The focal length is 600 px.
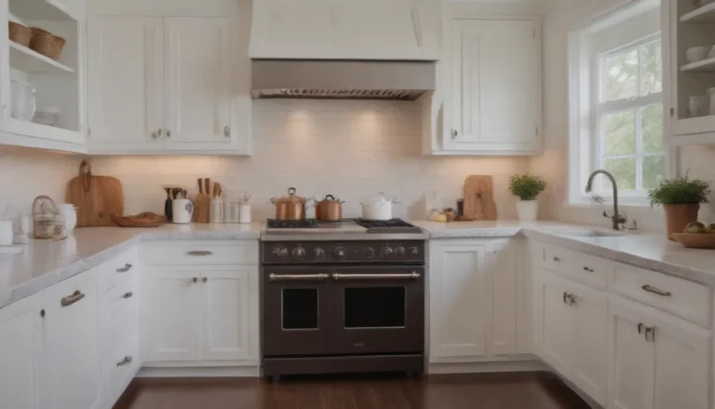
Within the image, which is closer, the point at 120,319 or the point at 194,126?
the point at 120,319

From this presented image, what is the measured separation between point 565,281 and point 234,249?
6.03 ft

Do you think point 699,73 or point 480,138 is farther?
point 480,138

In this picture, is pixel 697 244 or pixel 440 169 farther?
pixel 440 169

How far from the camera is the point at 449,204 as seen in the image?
4.34 m

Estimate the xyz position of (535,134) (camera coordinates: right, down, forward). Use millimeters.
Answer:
(1202, -471, 4066)

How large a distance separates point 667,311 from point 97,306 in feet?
7.52

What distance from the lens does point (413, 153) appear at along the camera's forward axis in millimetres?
4309

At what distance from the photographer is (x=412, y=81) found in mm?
3705

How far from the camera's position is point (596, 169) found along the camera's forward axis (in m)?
3.80

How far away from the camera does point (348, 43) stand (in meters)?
3.70

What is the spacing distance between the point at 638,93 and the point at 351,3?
179 cm

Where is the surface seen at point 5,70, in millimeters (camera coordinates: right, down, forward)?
(-1477, -562, 2527)

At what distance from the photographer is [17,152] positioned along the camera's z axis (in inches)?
129

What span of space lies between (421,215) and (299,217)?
3.01 ft

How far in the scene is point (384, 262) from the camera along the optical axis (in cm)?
355

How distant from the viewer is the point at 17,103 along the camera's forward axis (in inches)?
110

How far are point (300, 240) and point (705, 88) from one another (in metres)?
2.17

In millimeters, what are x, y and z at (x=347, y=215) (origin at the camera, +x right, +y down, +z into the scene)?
(-69, 79, 4281)

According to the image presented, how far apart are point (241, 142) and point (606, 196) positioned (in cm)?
231

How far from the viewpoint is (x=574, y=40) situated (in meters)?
3.83

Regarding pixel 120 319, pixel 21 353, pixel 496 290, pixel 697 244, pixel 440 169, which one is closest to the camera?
pixel 21 353

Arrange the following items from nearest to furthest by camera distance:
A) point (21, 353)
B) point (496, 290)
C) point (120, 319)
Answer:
point (21, 353) → point (120, 319) → point (496, 290)
